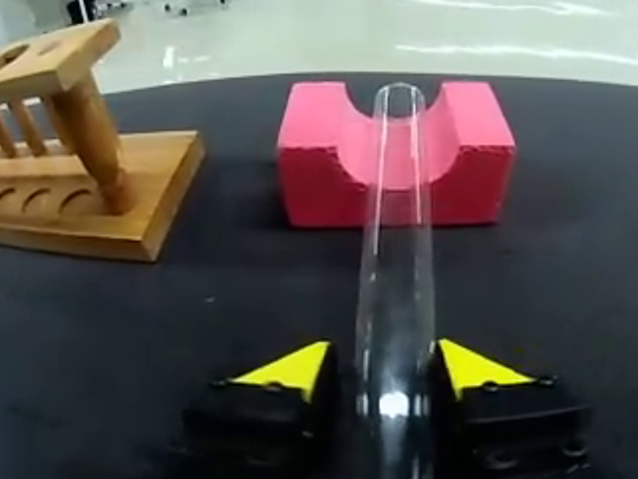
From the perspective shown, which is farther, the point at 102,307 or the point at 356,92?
the point at 356,92

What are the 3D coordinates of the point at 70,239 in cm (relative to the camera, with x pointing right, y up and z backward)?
(-10.8, -0.3, -15.8)

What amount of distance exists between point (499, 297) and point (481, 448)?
75 mm

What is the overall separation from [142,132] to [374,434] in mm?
201

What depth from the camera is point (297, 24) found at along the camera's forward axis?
2.382m

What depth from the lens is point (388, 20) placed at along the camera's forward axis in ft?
7.646

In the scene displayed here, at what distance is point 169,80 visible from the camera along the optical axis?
6.764 feet

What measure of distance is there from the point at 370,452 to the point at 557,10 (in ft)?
10.892

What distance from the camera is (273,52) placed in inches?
84.39

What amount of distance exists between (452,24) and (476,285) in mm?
2605

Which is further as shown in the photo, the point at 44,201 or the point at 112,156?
the point at 44,201

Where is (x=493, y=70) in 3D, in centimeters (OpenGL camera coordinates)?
(86.2, 84.8, -185.4)

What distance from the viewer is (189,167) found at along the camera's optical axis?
0.606ft

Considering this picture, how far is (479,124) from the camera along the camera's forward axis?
5.26 inches

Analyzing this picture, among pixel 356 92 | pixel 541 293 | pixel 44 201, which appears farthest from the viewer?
pixel 356 92

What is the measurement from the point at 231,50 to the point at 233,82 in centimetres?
224.5

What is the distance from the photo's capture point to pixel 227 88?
24.2cm

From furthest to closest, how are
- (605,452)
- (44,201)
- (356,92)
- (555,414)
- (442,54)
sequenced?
1. (442,54)
2. (356,92)
3. (44,201)
4. (605,452)
5. (555,414)

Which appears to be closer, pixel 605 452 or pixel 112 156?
pixel 605 452

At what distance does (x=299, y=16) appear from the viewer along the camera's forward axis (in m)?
2.487

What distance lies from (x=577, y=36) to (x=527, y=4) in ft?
1.870

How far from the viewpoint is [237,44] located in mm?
2268

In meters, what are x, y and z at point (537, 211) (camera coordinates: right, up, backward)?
(0.088, 0.010, -0.153)
